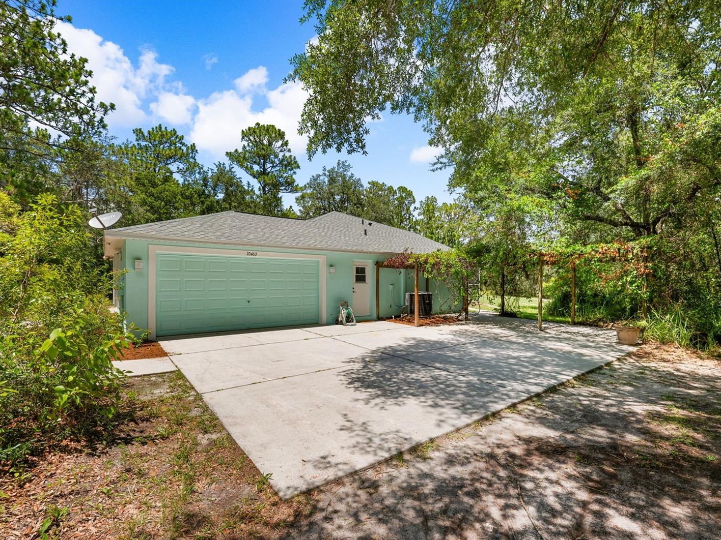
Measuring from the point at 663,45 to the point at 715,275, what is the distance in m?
5.10

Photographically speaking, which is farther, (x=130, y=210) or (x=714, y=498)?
(x=130, y=210)

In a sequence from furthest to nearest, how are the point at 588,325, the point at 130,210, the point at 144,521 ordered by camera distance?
the point at 130,210 → the point at 588,325 → the point at 144,521

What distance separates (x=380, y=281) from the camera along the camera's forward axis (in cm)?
1223

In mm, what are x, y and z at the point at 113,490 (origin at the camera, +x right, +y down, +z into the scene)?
(-1769, 1587, 2405)

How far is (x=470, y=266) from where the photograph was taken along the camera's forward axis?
11152 millimetres

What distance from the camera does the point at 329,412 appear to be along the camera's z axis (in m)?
3.79

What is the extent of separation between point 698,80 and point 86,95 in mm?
14930

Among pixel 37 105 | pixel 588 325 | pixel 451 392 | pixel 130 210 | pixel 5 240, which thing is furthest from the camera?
pixel 130 210

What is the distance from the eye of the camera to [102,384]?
3.42 m

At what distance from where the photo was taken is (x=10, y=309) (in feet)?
10.4

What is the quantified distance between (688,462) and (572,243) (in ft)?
34.0

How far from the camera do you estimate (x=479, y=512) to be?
2.18m

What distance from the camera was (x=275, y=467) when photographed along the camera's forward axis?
2695 millimetres

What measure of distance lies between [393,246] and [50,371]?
10.6m

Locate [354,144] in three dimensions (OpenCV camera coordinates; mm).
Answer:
(-104, -2348, 6123)

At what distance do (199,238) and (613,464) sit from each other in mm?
8792

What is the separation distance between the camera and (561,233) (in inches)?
437

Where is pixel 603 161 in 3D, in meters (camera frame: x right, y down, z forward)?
(8.17, -3.64, 10.86)

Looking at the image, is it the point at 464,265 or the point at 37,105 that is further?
the point at 464,265

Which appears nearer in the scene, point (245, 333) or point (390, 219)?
point (245, 333)

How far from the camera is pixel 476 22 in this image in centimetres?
518

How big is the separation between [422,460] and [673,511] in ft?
5.50
